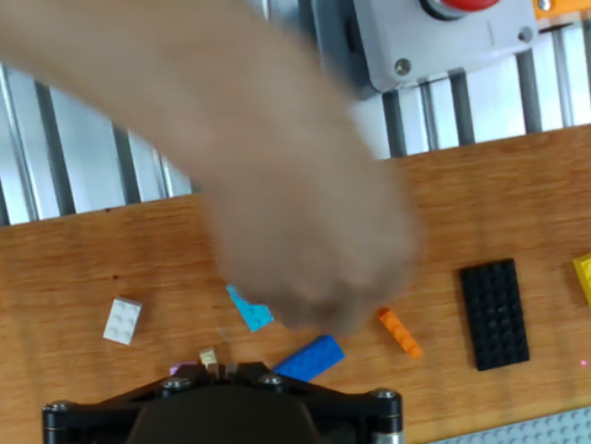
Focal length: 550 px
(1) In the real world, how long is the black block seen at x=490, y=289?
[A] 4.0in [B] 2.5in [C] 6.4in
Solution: B
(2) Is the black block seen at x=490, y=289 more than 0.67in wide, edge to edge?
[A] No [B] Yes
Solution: B
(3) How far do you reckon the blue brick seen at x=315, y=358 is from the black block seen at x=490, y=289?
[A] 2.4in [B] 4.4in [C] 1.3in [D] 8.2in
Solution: B
